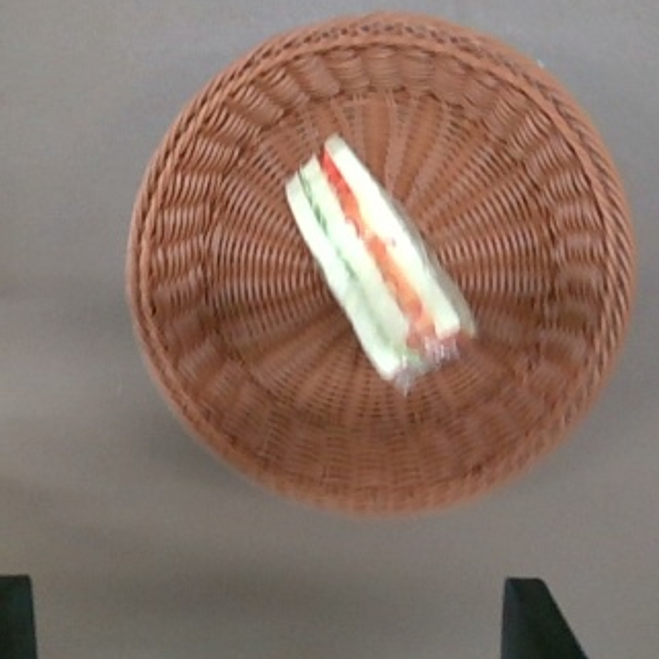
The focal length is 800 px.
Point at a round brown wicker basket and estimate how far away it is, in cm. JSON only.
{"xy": [458, 122], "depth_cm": 47.6}
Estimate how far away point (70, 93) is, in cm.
49.6
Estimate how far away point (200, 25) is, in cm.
48.3
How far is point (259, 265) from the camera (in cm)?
50.5
